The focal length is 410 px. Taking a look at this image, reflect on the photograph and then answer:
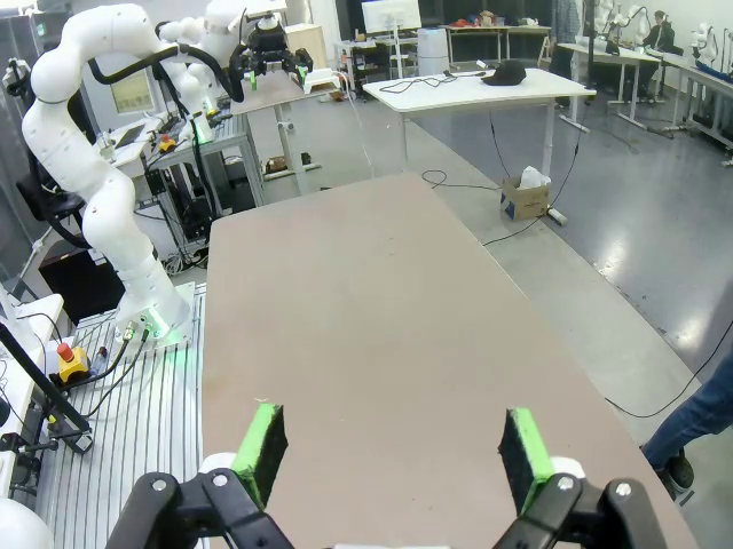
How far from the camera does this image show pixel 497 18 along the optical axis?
5.270 metres

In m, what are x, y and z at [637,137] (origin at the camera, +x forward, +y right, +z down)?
(3.521, 2.890, -1.616)

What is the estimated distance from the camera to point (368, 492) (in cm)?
49.6

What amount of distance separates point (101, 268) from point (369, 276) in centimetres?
192.9

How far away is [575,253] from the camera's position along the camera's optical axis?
2.246 m

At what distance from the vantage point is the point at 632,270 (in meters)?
2.059

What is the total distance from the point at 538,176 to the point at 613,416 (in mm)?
2243

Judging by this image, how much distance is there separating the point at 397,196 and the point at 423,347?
0.523 m

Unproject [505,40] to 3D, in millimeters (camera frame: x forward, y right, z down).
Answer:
(5438, 2193, -3948)

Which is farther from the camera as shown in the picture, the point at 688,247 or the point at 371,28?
the point at 371,28

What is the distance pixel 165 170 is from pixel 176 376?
1926 millimetres

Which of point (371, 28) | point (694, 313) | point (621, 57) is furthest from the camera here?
point (371, 28)

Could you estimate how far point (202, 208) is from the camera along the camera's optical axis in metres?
2.605

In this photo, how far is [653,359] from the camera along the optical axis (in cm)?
160.1

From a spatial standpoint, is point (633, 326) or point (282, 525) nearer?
point (282, 525)

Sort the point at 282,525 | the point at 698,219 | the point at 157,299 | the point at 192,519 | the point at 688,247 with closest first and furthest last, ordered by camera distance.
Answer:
the point at 192,519 < the point at 282,525 < the point at 157,299 < the point at 688,247 < the point at 698,219

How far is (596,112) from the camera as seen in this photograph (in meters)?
4.142

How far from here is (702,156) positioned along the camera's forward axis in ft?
10.369

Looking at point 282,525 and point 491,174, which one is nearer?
point 282,525

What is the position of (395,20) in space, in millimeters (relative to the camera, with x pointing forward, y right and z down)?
(4267, 341, -3291)

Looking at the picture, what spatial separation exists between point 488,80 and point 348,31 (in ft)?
12.506

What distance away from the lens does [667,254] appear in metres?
2.120

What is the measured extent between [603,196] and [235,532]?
326.3cm
